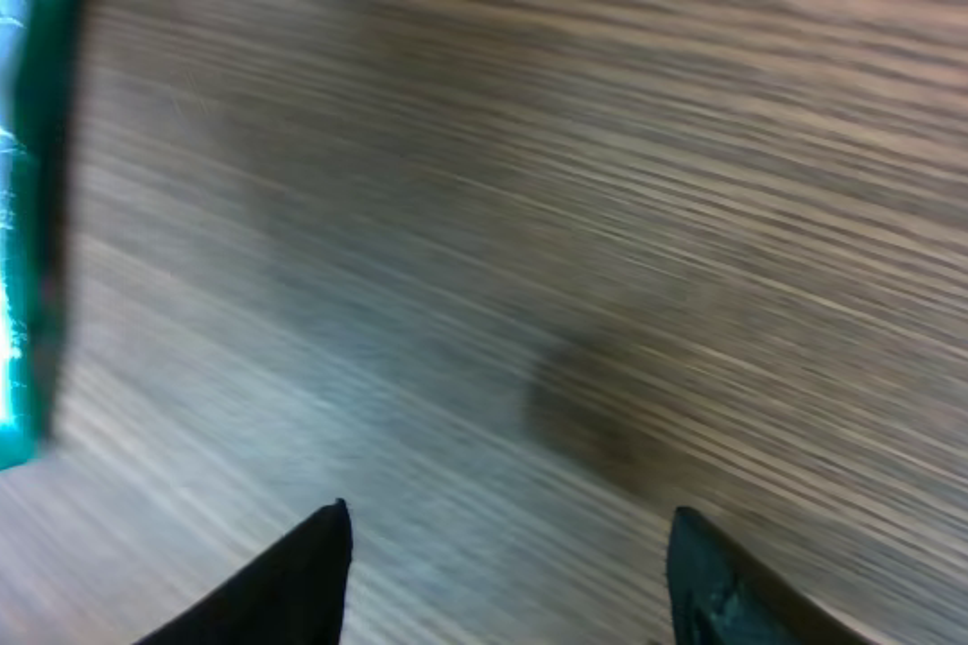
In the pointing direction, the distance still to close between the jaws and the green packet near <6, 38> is 4 in.
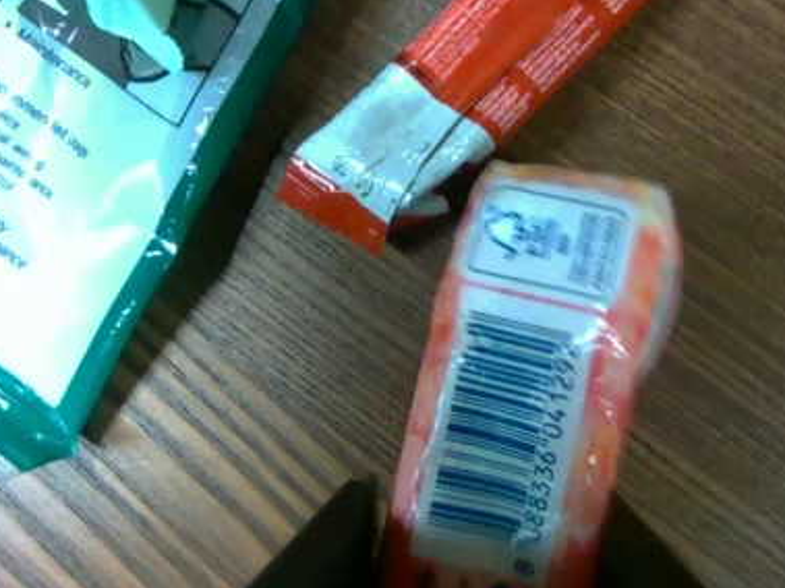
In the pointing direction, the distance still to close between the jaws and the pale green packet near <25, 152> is 2 in.
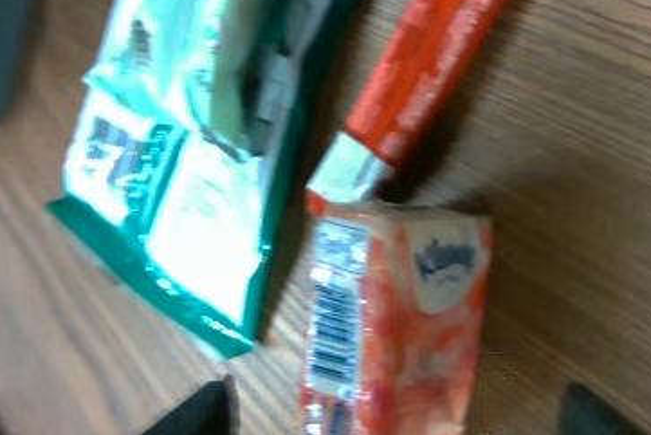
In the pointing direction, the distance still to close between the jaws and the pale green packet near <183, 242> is 6 in.
